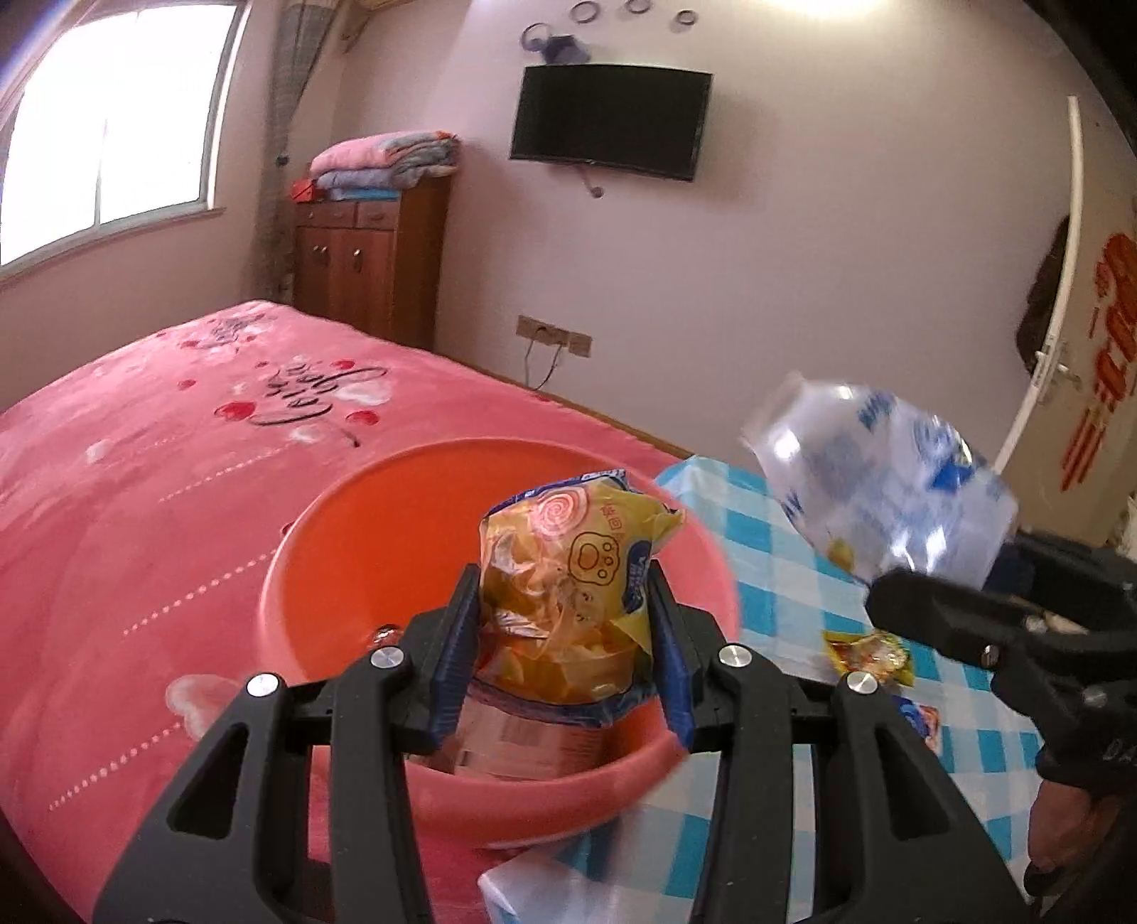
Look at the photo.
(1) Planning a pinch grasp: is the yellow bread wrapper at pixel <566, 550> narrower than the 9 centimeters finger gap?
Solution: Yep
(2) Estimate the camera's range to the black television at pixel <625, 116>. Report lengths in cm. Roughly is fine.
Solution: 113 centimeters
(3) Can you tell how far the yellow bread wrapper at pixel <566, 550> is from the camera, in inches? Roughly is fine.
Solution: 4 inches
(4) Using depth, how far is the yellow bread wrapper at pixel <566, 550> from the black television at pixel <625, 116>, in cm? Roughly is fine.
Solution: 160 centimeters
